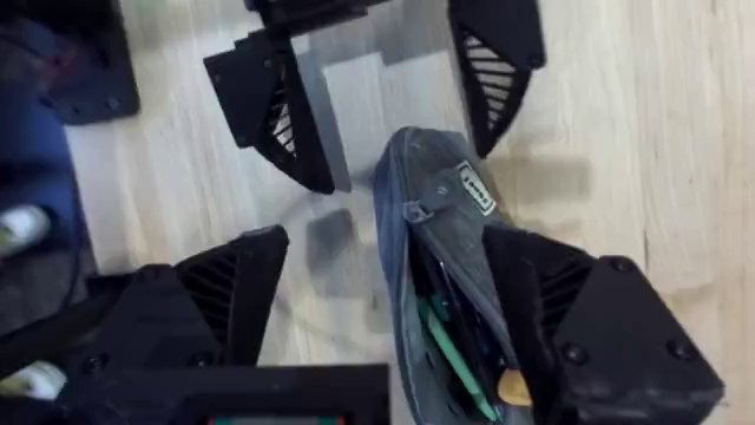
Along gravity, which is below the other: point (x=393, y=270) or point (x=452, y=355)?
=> point (x=452, y=355)
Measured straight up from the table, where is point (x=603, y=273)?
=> 0.190 meters
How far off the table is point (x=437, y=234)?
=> 0.089 meters
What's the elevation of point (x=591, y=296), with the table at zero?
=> 0.202 meters
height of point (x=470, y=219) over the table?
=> 0.067 meters
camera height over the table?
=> 0.335 meters
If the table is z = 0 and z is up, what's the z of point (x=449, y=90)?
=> 0.000 meters
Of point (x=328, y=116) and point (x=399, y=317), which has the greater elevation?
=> point (x=399, y=317)
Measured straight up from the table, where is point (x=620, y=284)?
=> 0.196 meters
